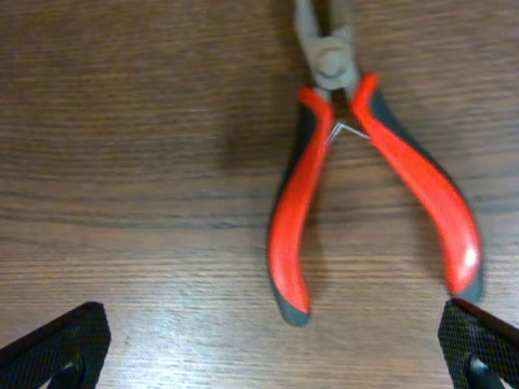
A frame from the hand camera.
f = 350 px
To line the gripper up with the pliers, it needs to move 1.6 cm to the right.
To line the gripper up with the curved black-and-red handle near <303, 172>, it needs to move 0.9 cm to the right.
For the jaws to point directly at the pliers, the camera frame direction is up.
The up/down move of the end effector in its own frame that lines it up with the curved black-and-red handle near <303, 172> is 2.9 cm up.
Along where the gripper points, the separation between its tips and the curved black-and-red handle near <303, 172> is 3.6 cm.
